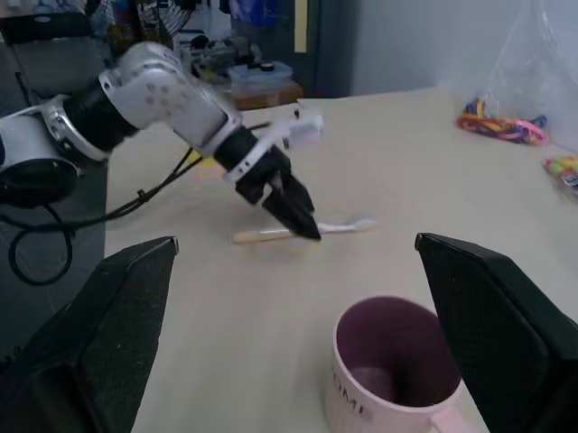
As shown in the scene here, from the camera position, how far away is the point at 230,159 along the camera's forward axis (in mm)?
364

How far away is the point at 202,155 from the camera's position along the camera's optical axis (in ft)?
1.227

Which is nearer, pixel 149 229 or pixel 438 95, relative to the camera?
pixel 149 229

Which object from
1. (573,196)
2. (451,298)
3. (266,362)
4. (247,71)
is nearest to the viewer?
(451,298)

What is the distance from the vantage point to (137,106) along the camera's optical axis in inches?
12.61

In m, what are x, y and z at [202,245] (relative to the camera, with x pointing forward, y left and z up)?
(0.425, 0.096, -0.037)

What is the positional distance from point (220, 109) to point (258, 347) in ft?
0.754

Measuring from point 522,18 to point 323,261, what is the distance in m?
0.655

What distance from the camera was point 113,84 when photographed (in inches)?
12.37

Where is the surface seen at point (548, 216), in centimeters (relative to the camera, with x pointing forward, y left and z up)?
(49.0, -36.9, -0.2)

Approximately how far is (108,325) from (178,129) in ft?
1.033

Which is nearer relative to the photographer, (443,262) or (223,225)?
(443,262)

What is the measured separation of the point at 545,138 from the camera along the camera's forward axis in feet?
2.232

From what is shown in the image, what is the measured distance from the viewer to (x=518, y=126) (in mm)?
680

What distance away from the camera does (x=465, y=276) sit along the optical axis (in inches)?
3.10

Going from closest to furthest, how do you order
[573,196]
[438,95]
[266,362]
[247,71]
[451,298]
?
[451,298]
[266,362]
[573,196]
[438,95]
[247,71]

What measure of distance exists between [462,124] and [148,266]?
2.547ft

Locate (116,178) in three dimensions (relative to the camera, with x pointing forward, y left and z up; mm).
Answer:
(503, 237, 51)

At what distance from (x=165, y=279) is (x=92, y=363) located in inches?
1.46

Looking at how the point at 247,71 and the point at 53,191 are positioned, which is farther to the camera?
the point at 247,71

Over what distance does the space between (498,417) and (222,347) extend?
0.279 m

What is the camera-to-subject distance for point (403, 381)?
0.855 ft

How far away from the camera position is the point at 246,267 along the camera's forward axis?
15.72 inches
